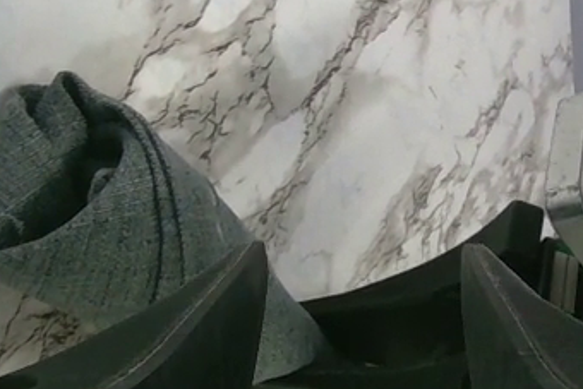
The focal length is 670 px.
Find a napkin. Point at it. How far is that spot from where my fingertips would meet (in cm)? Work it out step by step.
Where the fingertips would meet: at (361, 257), depth ≈ 14.9 cm
Napkin: at (93, 201), depth ≈ 17.2 cm
Ahead = object depth - fingertip depth = 17.2 - 14.9 = 2.3 cm
Right of the fingertips ≈ -7.0 cm
Down from the fingertips ≈ -1.1 cm
Total distance = sqrt(ahead^2 + right^2 + down^2) = sqrt(2.3^2 + (-7.0)^2 + (-1.1)^2) = 7.4 cm
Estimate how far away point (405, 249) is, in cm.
39.2
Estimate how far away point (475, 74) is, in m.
0.455
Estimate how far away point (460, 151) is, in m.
0.444
